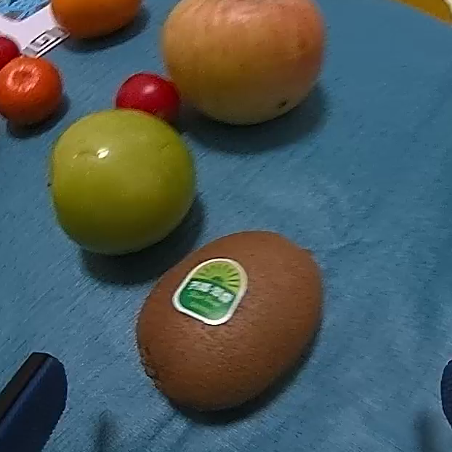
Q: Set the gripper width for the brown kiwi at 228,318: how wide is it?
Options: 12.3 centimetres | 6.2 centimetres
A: 6.2 centimetres
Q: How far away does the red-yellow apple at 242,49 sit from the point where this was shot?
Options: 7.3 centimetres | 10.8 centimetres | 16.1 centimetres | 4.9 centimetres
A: 16.1 centimetres
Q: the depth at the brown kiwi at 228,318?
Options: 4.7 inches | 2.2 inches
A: 4.7 inches
